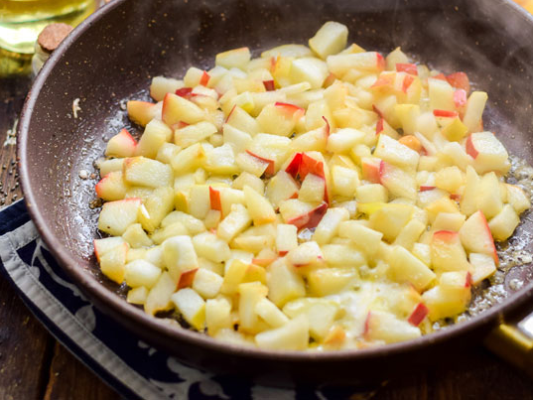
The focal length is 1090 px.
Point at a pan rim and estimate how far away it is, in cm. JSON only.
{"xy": [243, 350], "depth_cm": 44.9}
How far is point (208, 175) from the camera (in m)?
0.560
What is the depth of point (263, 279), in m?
0.504
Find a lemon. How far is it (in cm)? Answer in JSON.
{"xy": [530, 0], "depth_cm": 64.0}
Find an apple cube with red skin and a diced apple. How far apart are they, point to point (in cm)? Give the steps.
Apple cube with red skin: at (477, 236), depth ≈ 52.5 cm
Diced apple: at (355, 63), depth ≈ 60.5 cm
Difference in the image plane ≈ 10.6 cm
Depth difference = 60.5 − 52.5 = 8.0 cm
Straight-line distance = √(difference in the image plane² + depth difference²) = √(10.6² + 8.0²) = 13.3 cm
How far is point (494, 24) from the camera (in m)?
0.608
